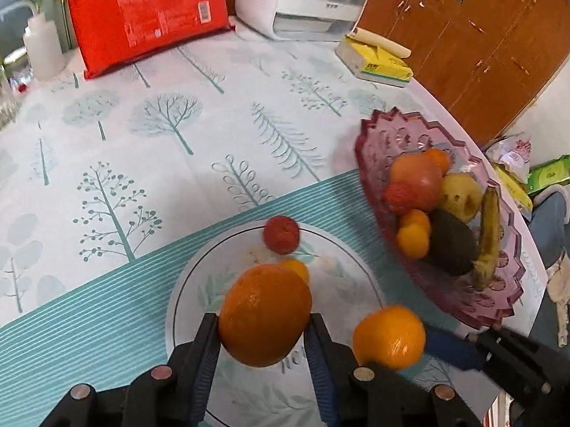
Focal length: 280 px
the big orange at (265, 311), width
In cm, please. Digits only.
3.5
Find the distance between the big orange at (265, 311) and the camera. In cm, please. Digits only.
10.2
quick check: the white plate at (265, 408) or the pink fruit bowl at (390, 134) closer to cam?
white plate
